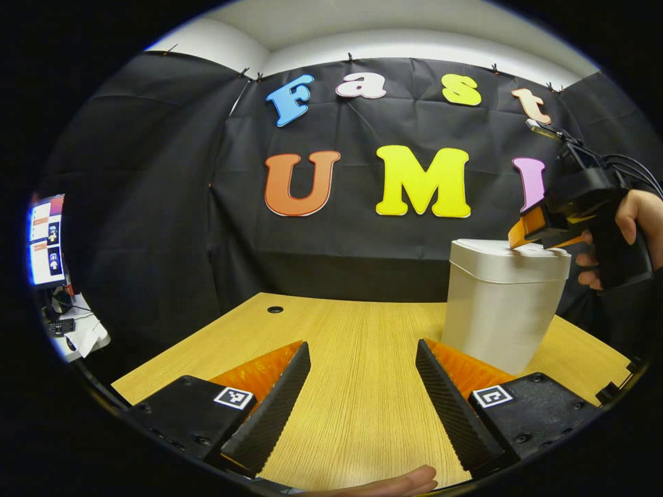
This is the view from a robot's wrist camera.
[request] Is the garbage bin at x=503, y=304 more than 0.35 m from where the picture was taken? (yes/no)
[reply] No
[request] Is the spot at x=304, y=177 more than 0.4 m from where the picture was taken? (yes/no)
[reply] Yes
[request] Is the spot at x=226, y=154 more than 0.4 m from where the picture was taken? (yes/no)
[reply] Yes
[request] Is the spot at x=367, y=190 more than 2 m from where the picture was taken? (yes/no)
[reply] No
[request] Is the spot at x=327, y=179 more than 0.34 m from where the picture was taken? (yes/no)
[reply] Yes
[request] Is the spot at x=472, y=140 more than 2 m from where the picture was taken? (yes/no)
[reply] No
